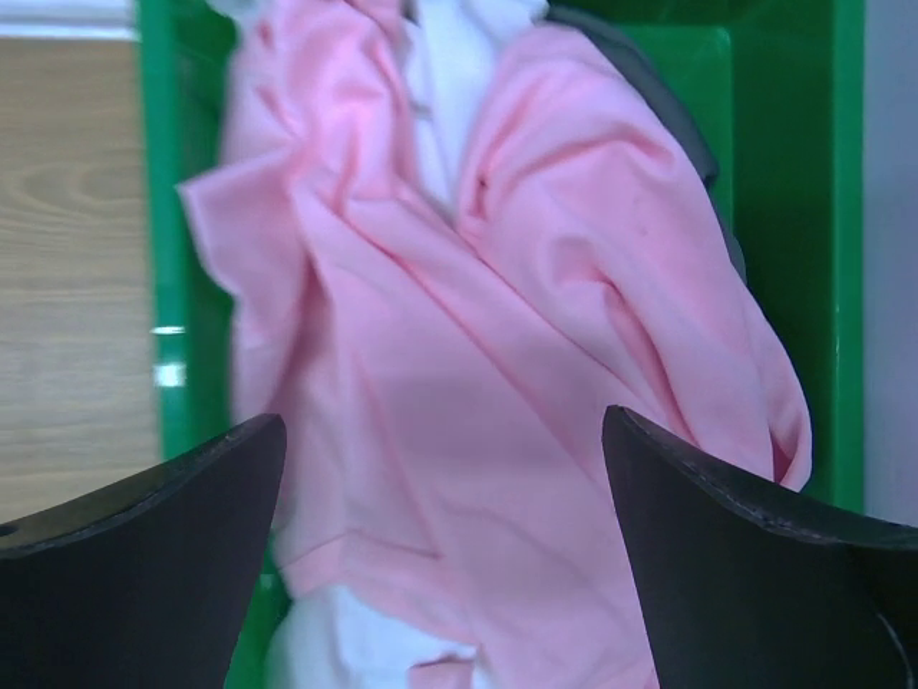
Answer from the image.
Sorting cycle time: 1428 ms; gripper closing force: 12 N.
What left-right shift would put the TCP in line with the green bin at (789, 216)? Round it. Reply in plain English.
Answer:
For the green bin at (789, 216): 13 centimetres right.
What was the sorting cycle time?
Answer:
The sorting cycle time was 1428 ms.
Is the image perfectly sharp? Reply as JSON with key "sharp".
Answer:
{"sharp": false}
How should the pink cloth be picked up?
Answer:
Pinch a raised fold gently and lift it slowly so it doesn't drag other cloth along.
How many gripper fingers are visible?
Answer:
Two gripper fingers
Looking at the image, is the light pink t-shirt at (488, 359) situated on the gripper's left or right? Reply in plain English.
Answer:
That's right.
